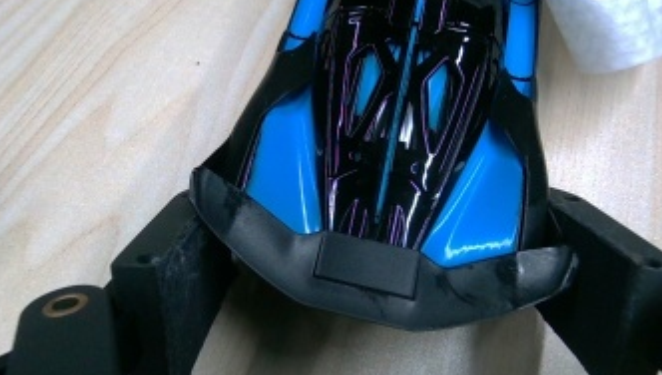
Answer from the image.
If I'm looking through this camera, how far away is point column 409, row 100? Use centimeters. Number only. 8
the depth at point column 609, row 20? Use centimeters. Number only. 11
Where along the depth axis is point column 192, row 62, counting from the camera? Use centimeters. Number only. 13
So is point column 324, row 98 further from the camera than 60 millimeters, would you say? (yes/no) yes
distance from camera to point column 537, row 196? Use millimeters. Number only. 73
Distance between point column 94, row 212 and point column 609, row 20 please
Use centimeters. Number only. 14
